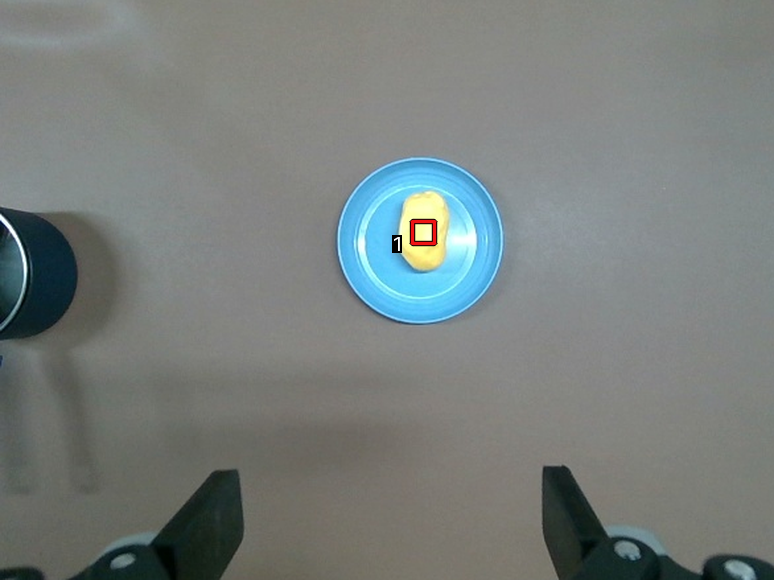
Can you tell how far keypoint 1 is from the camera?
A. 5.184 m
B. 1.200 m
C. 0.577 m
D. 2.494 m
C
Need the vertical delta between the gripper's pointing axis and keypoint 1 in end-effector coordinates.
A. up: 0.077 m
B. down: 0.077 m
A
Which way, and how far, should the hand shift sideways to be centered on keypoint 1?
right: 0.012 m
